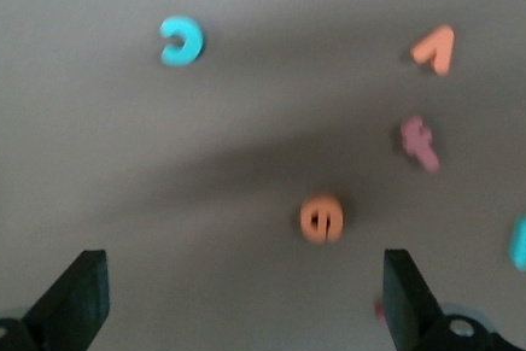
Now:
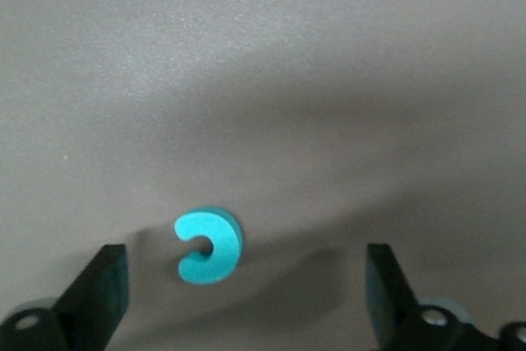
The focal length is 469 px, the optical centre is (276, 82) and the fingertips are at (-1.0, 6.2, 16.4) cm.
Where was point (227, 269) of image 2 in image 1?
[192, 57]
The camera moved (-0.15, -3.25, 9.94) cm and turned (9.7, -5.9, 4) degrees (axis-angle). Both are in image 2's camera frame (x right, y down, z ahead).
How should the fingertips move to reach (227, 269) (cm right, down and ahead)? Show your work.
Match in image 1: (192, 57)
Lens distortion: small
With the camera's turn undone = (192, 57) rotated by (-9.7, 5.9, -4) degrees = (242, 141)
Disparity in y = 141 − 269 = -128 px
Pixels from centre = 141 − 82 = 59 px
Depth = (focal length × move down − pixels from centre × move ahead) ÷ disparity = (469 × (-3.25) − 59 × 9.94) ÷ (-128) = (-1524.25 − 586.46) ÷ (-128) = -2110.71 ÷ (-128) = 16.5 cm
Right of the camera = (x − centre x) × depth ÷ focal length = (227 − 276) × 16.5 ÷ 469 = -1.7 cm
Down from the camera = (y − centre y) × depth ÷ focal length = (269 − 82) × 16.5 ÷ 469 = 6.6 cm
Offset = (right, down, depth) − fingertips = (-1.7, 6.6, 16.5) − (-1.0, 6.2, 16.4) = (-0.7, 0.4, 0.1) cm
Between the fingers? yes
